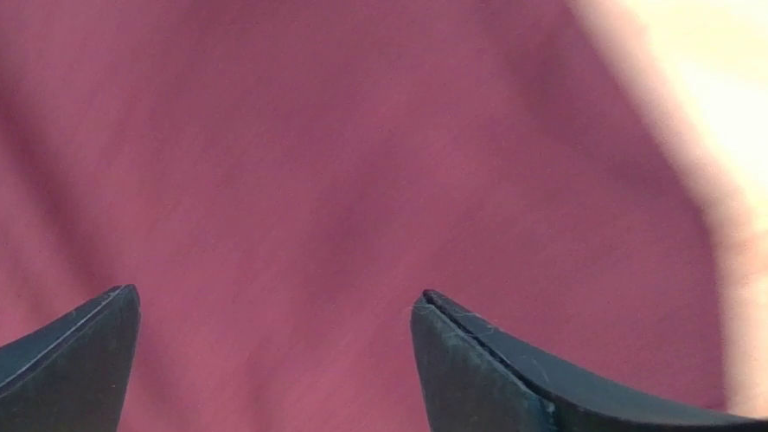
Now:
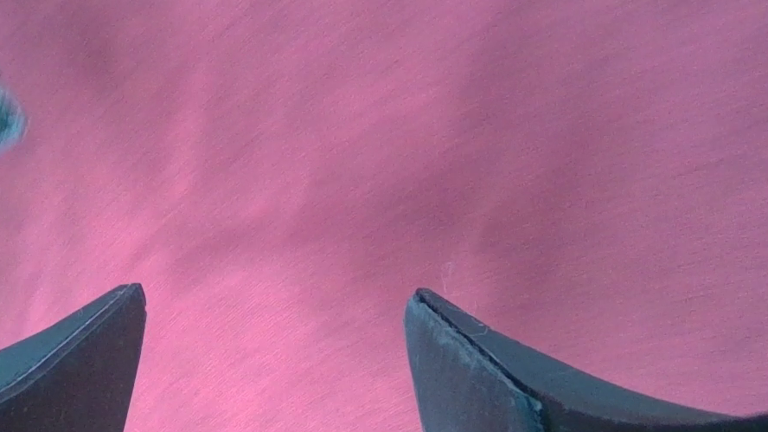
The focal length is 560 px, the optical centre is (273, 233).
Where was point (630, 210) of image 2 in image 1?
[604, 179]
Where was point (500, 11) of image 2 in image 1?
[561, 47]
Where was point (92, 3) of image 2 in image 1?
out of view
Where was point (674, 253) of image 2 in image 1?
[621, 208]
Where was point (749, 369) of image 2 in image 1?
[645, 281]
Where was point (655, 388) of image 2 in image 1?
[597, 290]
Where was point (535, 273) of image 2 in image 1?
[546, 209]
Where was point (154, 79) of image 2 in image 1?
[314, 20]
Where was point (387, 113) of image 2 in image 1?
[480, 90]
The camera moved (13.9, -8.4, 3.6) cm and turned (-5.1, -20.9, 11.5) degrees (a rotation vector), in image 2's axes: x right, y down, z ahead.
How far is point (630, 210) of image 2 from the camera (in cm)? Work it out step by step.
Same point in image 1: (604, 179)
Lens distortion: small
Corrected for the turn = (604, 179) rotated by (5.1, 20.9, -11.5) degrees = (954, -21)
Disparity in x = 954 − 630 = 324 px
Pixels from centre = 954 − 273 = 681 px
Depth = (focal length × move right − pixels from centre × move ahead) / disparity = (560 × 13.9 − 681 × 3.6) / 324 = (7784 − 2451.6) / 324 = 5332.4 / 324 = 16.5 cm
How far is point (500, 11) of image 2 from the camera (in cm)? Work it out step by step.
Same point in image 1: (561, 47)
Lens distortion: small
Corrected for the turn = (561, 47) rotated by (5.1, 20.9, -11.5) degrees = (847, -182)
Disparity in x = 847 − 500 = 347 px
Pixels from centre = 847 − 273 = 574 px
Depth = (focal length × move right − pixels from centre × move ahead) / disparity = (560 × 13.9 − 574 × 3.6) / 347 = (7784 − 2066.4) / 347 = 5717.6 / 347 = 16.5 cm
